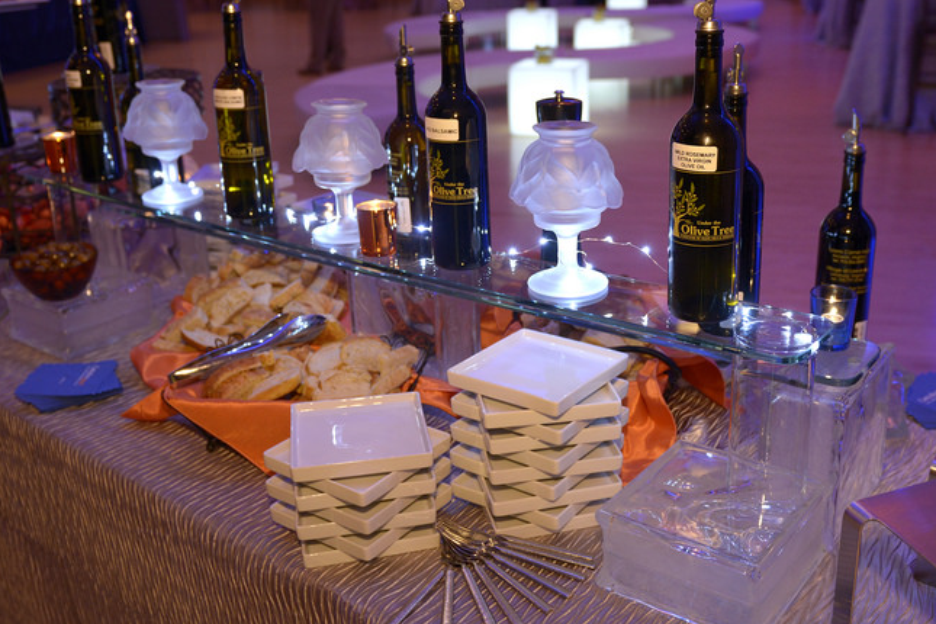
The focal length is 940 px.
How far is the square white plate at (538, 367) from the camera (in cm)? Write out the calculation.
Opposite edges: (448, 380), (627, 360)
Real size ≈ 23.2 cm
Size in the image = √((627 − 448)² + (380 − 360)²) = 180 px
Distance from the camera = focal length × real size ÷ size in the image = 940 × 23.2 ÷ 180 = 121.2 cm
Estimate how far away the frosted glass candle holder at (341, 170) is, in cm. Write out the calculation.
Opposite edges: (359, 100), (313, 242)
Real size ≈ 25.5 cm
Size in the image = √((359 − 313)² + (242 − 100)²) = 149 px
Distance from the camera = focal length × real size ÷ size in the image = 940 × 25.5 ÷ 149 = 160.9 cm
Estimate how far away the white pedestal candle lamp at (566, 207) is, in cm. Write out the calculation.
Opposite edges: (579, 121), (550, 303)
Real size ≈ 25.2 cm
Size in the image = √((579 − 550)² + (303 − 121)²) = 184 px
Distance from the camera = focal length × real size ÷ size in the image = 940 × 25.2 ÷ 184 = 128.7 cm
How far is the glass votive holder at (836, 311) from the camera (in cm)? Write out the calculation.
Opposite edges: (834, 284), (834, 351)
Real size ≈ 9.2 cm
Size in the image = 351 − 284 = 67 px
Distance from the camera = focal length × real size ÷ size in the image = 940 × 9.2 ÷ 67 = 129.1 cm
